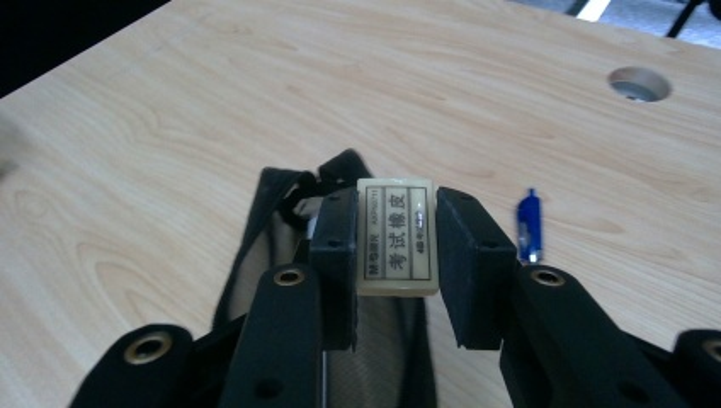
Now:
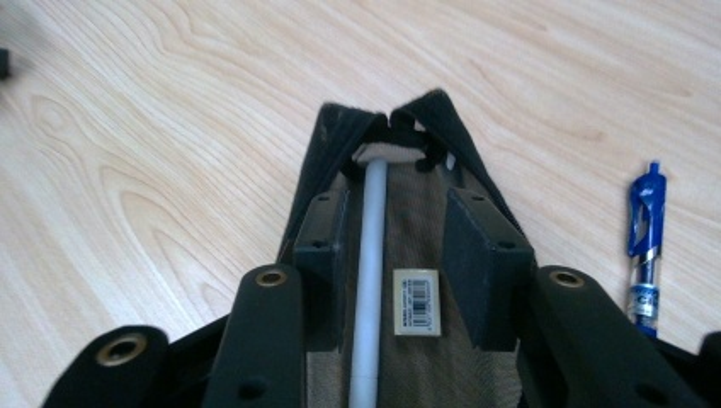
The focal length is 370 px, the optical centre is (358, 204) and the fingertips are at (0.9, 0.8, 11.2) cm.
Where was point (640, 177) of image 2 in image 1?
[522, 201]
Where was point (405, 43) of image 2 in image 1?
[335, 119]
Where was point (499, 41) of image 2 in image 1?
[409, 111]
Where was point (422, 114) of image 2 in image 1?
[339, 169]
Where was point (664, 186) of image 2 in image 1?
[538, 205]
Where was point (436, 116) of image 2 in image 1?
[350, 170]
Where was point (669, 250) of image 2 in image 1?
[550, 254]
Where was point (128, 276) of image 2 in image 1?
[103, 335]
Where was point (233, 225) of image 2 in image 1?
[198, 279]
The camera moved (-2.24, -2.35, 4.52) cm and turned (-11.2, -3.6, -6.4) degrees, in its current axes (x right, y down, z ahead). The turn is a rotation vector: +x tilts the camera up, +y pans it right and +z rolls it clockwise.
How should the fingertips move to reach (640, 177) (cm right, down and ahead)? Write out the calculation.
In image 1: (522, 201)
Lens distortion: small
Without the rotation = (522, 201) rotated by (11.2, 3.6, 6.4) degrees = (557, 147)
Parallax in x = 557 − 640 = -83 px
Pixels from centre = 557 − 358 = 199 px
Depth = (focal length × move right − pixels from centre × move ahead) ÷ parallax = (370 × (-2.24) − 199 × 4.52) ÷ (-83) = (-828.8 − 899.48) ÷ (-83) = -1728.28 ÷ (-83) = 20.8 cm
Right of the camera = (x − centre x) × depth ÷ focal length = (640 − 358) × 20.8 ÷ 370 = 15.9 cm
Down from the camera = (y − centre y) × depth ÷ focal length = (177 − 204) × 20.8 ÷ 370 = -1.5 cm
From the fingertips = (right, down, depth) − fingertips = (15.9, -1.5, 20.8) − (0.9, 0.8, 11.2) = (15.0, -2.3, 9.6) cm
If I closed now, would that point be between the fingertips? no
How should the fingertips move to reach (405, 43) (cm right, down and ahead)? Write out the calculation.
In image 1: (335, 119)
Lens distortion: small
Without the rotation = (335, 119) rotated by (11.2, 3.6, 6.4) degrees = (372, 38)
Parallax in x = 372 − 405 = -33 px
Pixels from centre = 372 − 358 = 14 px
Depth = (focal length × move right − pixels from centre × move ahead) ÷ parallax = (370 × (-2.24) − 14 × 4.52) ÷ (-33) = (-828.8 − 63.28) ÷ (-33) = -892.08 ÷ (-33) = 27.0 cm
Right of the camera ≈ 3.4 cm
Down from the camera ≈ -11.9 cm
From the fingertips = (right, down, depth) − fingertips = (3.4, -11.9, 27.0) − (0.9, 0.8, 11.2) = (2.5, -12.7, 15.8) cm
If I closed now, would that point be between the fingertips? no
